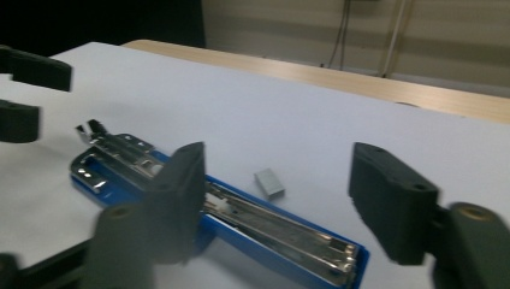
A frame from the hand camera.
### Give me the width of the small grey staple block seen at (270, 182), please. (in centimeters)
1.4 cm

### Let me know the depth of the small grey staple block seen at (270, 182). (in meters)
0.185 m

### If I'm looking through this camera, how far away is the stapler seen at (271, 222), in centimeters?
12.6 cm

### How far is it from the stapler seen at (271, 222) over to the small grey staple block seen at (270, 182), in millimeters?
60 mm

